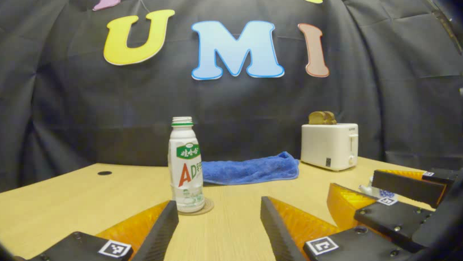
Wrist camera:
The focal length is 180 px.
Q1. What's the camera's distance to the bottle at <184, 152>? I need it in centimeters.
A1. 31.6 cm

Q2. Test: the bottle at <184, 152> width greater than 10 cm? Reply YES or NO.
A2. NO

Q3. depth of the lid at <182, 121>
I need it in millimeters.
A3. 334 mm

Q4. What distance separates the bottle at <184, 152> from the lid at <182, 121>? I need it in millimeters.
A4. 65 mm

